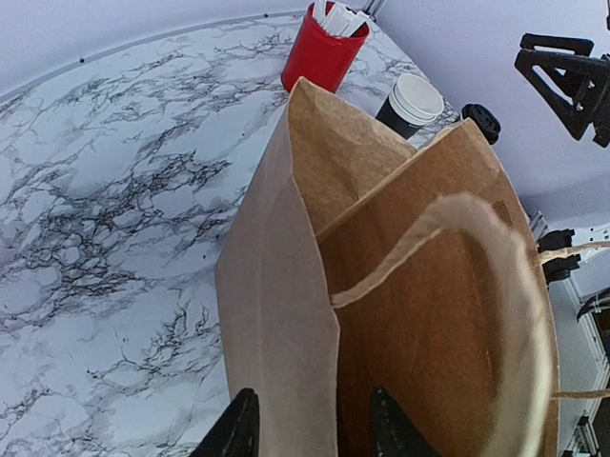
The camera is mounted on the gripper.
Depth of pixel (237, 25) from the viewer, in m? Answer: Approximately 0.561 meters
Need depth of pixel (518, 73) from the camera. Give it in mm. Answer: Approximately 565 millimeters
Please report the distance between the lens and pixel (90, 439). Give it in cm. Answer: Approximately 26.4 centimeters
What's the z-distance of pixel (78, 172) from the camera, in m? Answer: Approximately 0.365 meters
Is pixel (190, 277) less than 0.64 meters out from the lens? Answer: Yes
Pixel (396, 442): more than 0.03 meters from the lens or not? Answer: Yes
